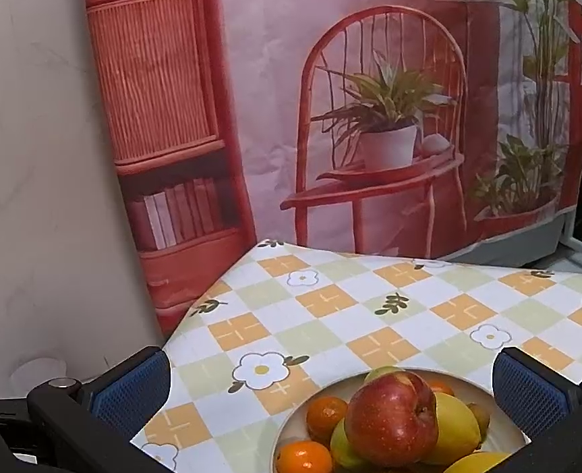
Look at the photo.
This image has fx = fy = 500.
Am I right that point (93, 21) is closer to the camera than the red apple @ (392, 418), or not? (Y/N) N
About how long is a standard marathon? About 42.2 kilometres
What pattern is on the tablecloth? Checks with flowers and leaves
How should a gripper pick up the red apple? Close gently around its sides and lift it straight up so it doesn't bruise or knock the other fruit.
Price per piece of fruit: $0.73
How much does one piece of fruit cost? One piece of fruit costs $0.73.
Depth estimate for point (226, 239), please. 90.0 cm
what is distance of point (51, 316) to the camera 111.4 cm
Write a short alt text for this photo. A bowl of mixed fruit sits on a patterned tablecloth in front of a backdrop showing red furniture and potted plants.
